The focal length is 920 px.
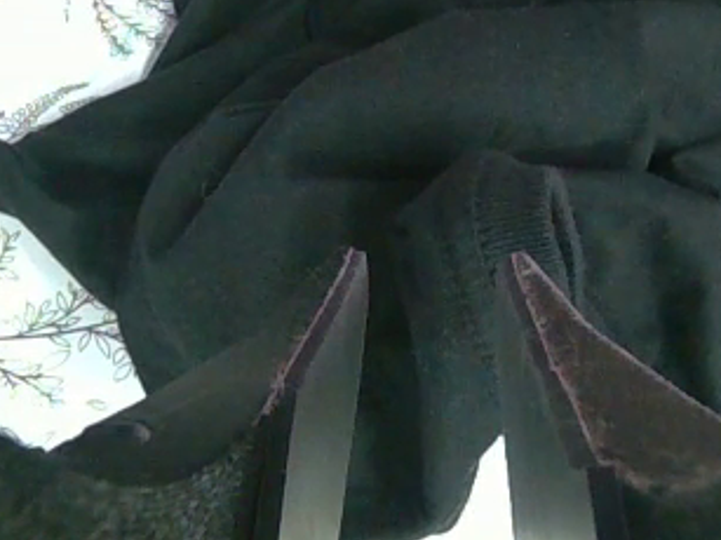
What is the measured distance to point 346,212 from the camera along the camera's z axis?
20.4cm

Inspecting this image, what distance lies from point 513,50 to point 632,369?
15.1cm

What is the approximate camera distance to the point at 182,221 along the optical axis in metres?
0.216

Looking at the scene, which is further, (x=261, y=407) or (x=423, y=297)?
(x=423, y=297)

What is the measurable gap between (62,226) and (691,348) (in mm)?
178

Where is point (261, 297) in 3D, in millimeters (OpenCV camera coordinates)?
(-22, 6, 210)

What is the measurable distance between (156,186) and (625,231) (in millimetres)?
126

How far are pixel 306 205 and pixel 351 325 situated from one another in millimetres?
75

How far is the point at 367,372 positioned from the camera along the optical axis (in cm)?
20.6

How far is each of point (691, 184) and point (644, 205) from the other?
0.029 metres

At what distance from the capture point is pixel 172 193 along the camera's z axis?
21.8 cm

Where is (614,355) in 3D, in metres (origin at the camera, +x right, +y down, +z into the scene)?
(0.028, 0.010, 0.102)

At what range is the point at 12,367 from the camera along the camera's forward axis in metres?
0.276

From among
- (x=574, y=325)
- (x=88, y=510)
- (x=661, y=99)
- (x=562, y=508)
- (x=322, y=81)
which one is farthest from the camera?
(x=661, y=99)

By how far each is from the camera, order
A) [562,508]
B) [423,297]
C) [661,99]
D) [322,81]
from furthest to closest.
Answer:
[661,99], [322,81], [423,297], [562,508]

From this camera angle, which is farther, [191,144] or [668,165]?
[668,165]

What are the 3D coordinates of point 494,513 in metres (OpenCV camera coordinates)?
(0.045, 0.081, 0.314)

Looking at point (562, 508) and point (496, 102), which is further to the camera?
point (496, 102)

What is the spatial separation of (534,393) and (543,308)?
0.026 metres

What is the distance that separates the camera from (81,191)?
24.6cm

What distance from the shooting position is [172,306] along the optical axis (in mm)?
220

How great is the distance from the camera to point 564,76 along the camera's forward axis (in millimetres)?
237

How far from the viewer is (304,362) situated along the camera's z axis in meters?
0.101
